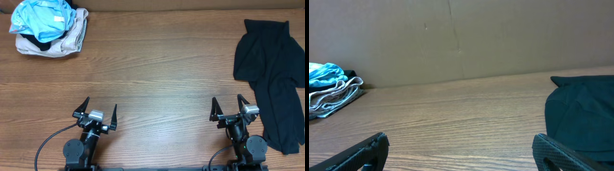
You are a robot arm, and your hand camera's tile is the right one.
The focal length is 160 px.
Input: What distance is the dark rumpled mound at (580,124) from the robot's fingertips, in mm?
Output: Around 328 millimeters
